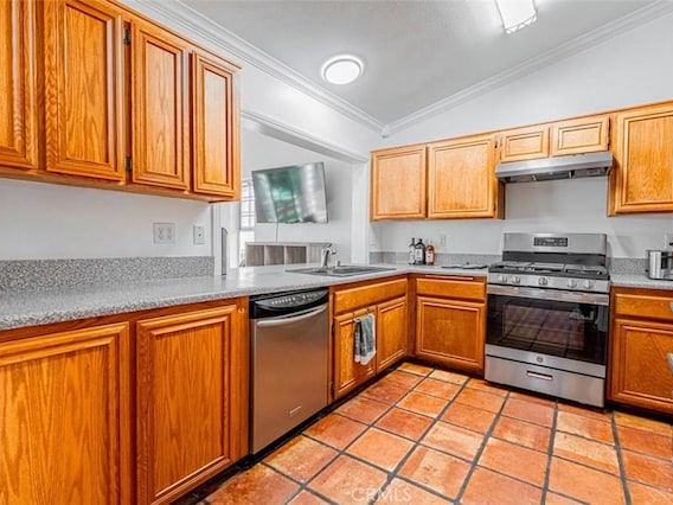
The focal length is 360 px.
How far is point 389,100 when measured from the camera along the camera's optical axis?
326 cm

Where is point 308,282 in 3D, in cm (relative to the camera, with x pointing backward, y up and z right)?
(-205, -17, -16)

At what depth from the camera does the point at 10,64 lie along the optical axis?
50.0 inches

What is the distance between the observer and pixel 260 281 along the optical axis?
6.66ft

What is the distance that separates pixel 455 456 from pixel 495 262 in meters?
1.95

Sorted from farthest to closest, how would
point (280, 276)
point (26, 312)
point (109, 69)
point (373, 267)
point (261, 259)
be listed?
point (261, 259), point (373, 267), point (280, 276), point (109, 69), point (26, 312)

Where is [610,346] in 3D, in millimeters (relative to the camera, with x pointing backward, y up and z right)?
(-2306, -629, 1833)

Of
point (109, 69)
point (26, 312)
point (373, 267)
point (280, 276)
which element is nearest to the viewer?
point (26, 312)

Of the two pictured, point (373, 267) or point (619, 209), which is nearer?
point (619, 209)

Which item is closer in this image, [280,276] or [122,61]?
[122,61]

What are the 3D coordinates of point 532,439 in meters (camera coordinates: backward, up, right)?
(-1.98, -1.06, 1.12)

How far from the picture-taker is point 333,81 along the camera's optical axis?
2816 mm

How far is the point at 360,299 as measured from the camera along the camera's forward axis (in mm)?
2516

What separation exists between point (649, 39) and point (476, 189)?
5.27 feet

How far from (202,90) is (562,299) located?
8.56 feet

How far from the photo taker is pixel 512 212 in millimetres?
3233

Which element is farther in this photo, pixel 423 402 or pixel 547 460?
pixel 423 402

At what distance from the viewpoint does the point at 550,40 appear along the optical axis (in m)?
2.71

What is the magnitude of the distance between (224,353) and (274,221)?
2.81 m

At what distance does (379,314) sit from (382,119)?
206cm

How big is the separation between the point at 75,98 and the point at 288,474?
6.13ft

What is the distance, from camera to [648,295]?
7.14 ft

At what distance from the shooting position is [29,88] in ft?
4.32
